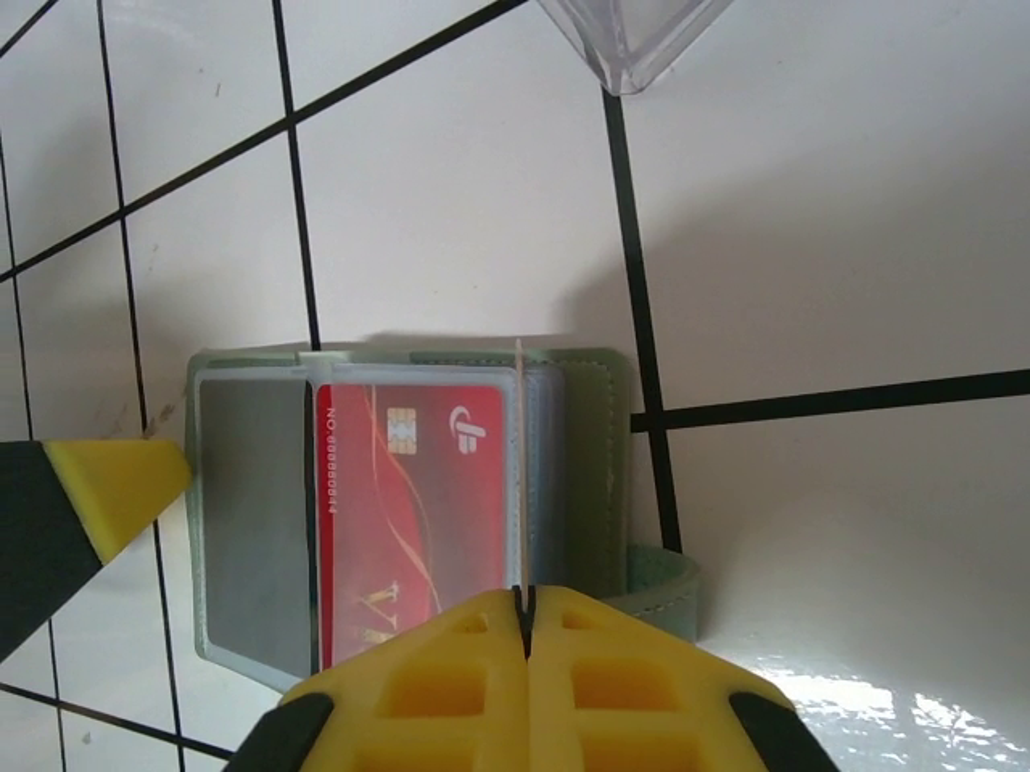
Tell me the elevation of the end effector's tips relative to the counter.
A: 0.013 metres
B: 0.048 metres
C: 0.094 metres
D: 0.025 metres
B

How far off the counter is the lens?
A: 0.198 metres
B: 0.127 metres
B

